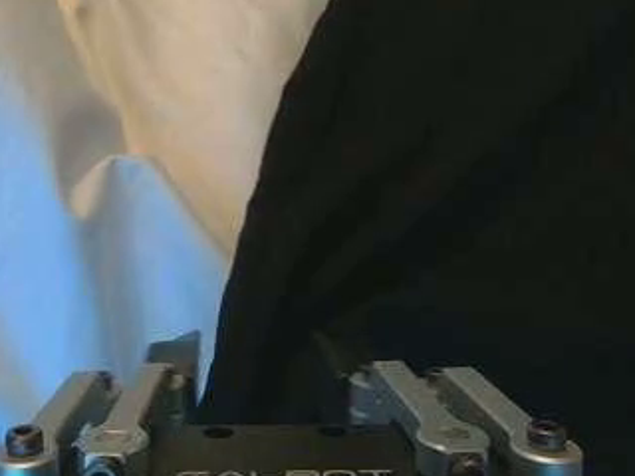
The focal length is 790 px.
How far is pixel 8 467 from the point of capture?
0.126 meters

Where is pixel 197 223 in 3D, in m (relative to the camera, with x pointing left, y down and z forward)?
(0.043, -0.005, 0.275)

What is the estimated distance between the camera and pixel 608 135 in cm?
36.2

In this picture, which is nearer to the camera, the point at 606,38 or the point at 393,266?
the point at 393,266

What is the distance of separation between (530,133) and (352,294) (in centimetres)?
12.1

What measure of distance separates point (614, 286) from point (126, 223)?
0.600 feet

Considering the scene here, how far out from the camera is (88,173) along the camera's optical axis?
26.3 cm

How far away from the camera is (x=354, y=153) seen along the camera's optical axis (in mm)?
312

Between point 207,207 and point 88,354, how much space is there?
0.071m

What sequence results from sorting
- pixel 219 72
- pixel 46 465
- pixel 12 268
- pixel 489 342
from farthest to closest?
1. pixel 219 72
2. pixel 489 342
3. pixel 12 268
4. pixel 46 465

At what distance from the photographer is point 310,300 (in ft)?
0.887

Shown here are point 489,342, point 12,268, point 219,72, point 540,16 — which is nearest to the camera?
point 12,268

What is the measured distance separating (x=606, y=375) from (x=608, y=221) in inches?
2.79

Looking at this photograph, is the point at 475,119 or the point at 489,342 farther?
the point at 475,119

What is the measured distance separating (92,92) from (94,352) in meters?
0.098

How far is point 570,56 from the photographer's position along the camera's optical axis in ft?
1.268

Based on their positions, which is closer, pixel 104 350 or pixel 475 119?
pixel 104 350

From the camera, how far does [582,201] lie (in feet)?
1.091

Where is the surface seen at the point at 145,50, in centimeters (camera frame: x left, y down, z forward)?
(7.6, -8.3, 33.4)

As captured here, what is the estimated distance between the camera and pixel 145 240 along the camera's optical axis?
269 mm

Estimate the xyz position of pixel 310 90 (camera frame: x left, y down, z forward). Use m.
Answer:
(0.004, -0.061, 0.322)

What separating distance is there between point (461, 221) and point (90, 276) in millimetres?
142

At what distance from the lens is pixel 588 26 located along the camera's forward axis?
0.406 meters
